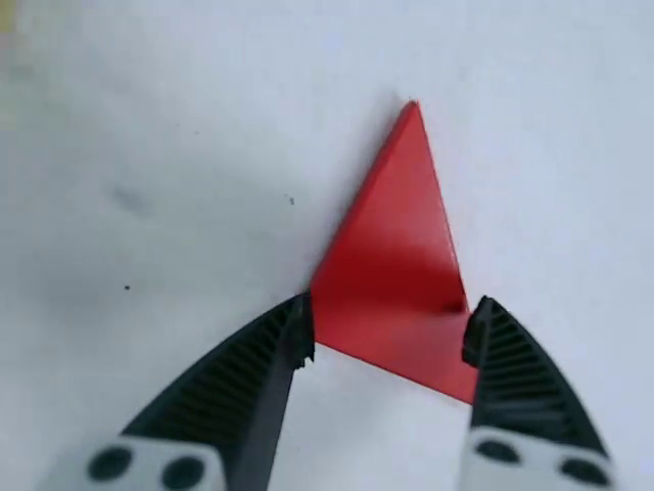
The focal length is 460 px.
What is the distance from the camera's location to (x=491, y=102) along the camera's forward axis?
126 millimetres

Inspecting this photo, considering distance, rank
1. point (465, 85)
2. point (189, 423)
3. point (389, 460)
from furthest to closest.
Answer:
point (389, 460) → point (465, 85) → point (189, 423)

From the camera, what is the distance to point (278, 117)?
0.399ft

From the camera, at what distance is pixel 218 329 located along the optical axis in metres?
0.135

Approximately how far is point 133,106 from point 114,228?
33mm

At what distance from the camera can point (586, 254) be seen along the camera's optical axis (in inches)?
5.47

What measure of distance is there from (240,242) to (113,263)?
0.035 m

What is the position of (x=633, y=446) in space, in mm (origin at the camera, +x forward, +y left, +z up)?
(159, -102, -69)

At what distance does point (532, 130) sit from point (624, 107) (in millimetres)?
27

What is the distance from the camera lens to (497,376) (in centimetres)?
9.5

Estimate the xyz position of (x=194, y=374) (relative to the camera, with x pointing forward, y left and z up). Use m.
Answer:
(0.096, 0.030, -0.027)

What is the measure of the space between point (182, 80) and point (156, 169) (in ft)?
0.078

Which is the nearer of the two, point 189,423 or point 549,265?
point 189,423

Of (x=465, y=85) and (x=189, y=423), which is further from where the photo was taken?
(x=465, y=85)

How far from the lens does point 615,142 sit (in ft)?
0.431

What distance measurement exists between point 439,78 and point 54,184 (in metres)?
0.105

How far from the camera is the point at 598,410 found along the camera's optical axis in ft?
0.505

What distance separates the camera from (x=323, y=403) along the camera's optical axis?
14.4cm

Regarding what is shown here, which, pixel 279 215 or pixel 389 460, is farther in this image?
pixel 389 460

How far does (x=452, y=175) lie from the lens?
0.425 ft

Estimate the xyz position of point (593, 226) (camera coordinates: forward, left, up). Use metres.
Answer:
(0.137, -0.076, 0.006)

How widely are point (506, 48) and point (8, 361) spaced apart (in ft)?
0.537

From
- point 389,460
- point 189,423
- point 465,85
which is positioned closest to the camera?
point 189,423
